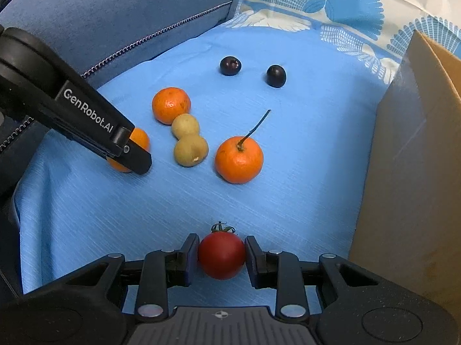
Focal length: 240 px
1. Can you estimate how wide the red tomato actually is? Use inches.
1.1 inches
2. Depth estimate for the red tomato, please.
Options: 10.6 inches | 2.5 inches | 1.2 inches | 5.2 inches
5.2 inches
